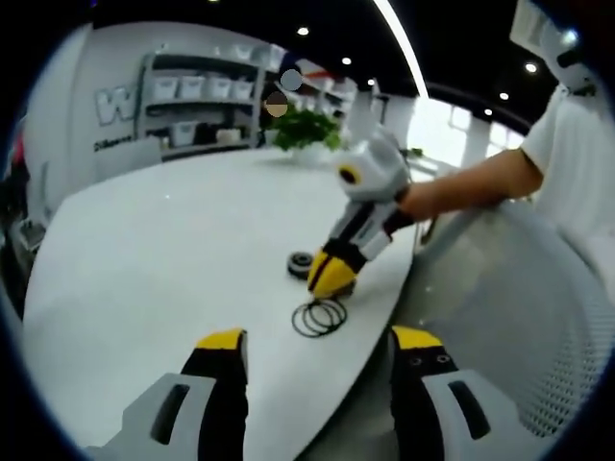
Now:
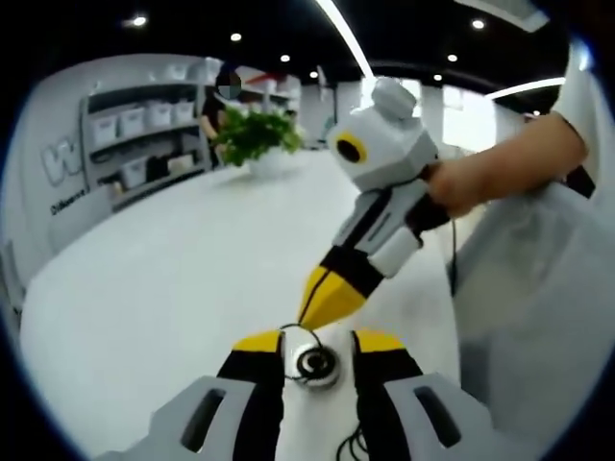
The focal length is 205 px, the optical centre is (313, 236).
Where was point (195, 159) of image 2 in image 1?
[243, 135]
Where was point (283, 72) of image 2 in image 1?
[342, 74]
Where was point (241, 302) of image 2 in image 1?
[268, 231]
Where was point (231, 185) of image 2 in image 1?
[270, 165]
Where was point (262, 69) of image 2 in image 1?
[323, 66]
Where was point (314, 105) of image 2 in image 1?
[364, 112]
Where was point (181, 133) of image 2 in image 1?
[234, 108]
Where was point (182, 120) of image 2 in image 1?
[238, 97]
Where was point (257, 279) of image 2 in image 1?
[281, 223]
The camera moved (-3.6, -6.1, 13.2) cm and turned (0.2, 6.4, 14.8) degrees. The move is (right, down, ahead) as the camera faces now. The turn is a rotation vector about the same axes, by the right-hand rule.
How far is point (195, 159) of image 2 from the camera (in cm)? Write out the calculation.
Match in image 1: (243, 135)
Lens distortion: too large to triangulate
Depth by eye ≈ 234.3 cm
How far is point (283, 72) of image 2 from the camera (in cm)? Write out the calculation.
Match in image 1: (342, 74)
Lens distortion: too large to triangulate
Depth by eye ≈ 330.3 cm
